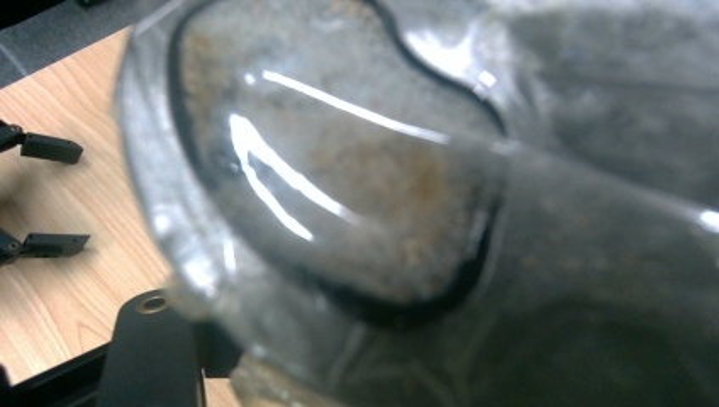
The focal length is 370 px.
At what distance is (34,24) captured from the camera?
4.004ft

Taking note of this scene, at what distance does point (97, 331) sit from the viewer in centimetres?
26.8

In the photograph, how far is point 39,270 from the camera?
0.289 m

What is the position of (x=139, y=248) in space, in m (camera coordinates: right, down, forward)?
(-0.179, 0.037, 0.300)

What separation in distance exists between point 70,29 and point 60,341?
1393mm

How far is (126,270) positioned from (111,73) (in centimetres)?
24.2

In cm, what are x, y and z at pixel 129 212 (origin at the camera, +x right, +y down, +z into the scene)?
(-19.7, 0.8, 31.6)

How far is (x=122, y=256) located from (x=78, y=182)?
94mm

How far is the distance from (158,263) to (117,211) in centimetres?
6.8

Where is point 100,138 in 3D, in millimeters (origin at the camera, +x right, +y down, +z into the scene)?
(-250, -63, 356)

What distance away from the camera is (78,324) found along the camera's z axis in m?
0.270

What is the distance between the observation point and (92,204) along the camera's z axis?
0.319 metres

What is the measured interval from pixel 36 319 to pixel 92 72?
270mm

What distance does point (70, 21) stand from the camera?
1.243 metres

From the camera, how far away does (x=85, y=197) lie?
32.2 centimetres

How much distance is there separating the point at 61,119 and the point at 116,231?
0.153m

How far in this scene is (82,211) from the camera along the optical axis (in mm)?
315

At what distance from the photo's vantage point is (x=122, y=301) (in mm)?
280
